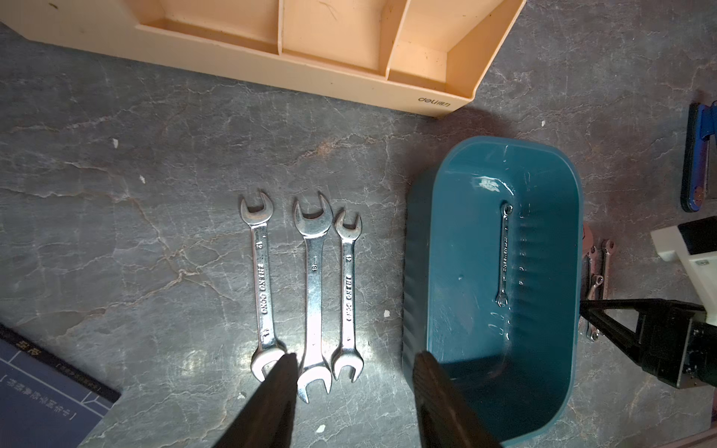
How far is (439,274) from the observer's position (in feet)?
0.872

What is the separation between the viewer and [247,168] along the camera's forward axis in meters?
0.212

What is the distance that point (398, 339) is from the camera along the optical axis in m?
0.258

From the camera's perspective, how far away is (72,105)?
0.177 meters

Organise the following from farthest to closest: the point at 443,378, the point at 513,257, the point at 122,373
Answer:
1. the point at 513,257
2. the point at 122,373
3. the point at 443,378

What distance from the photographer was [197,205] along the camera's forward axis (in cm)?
20.2

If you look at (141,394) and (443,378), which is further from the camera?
(141,394)

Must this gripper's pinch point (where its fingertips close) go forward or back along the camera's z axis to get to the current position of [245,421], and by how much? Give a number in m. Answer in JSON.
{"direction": "back", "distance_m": 0.032}

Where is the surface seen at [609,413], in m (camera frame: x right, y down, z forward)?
(0.366, 0.258, 0.361)

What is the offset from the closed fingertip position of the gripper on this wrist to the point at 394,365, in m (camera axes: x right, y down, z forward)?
(0.040, 0.087, 0.162)

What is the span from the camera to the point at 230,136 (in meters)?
0.207

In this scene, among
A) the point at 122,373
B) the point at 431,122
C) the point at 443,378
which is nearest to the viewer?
the point at 443,378

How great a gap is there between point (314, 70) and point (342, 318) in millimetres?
197

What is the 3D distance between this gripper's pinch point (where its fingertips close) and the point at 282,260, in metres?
0.145

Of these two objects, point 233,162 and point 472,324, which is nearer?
point 233,162

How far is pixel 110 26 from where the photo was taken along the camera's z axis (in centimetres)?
14.8

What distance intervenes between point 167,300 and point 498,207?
1.087 ft

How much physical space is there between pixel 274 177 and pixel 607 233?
0.445m

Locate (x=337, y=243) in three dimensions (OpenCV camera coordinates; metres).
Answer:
(-0.018, 0.018, 0.236)

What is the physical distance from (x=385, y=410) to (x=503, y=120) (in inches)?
12.75

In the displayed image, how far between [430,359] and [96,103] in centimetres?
26.4

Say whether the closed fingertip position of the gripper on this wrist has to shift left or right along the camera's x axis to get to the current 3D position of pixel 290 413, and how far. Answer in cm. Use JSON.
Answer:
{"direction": "left", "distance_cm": 2.2}

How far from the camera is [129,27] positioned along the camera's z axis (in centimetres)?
14.8

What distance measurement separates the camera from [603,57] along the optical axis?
1.109 feet

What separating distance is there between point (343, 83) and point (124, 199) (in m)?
0.185

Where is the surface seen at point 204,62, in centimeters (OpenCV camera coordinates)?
(-11.0, -10.8, 18.2)

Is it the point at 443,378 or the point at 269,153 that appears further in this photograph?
the point at 269,153
